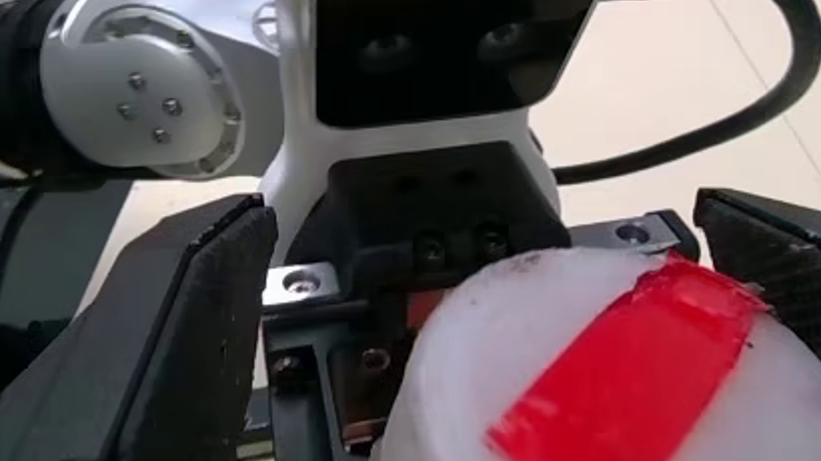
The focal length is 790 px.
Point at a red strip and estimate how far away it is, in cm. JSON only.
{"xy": [605, 415], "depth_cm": 6.7}
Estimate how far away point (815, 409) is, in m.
0.066
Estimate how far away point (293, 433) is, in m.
0.120
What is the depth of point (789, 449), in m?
0.065
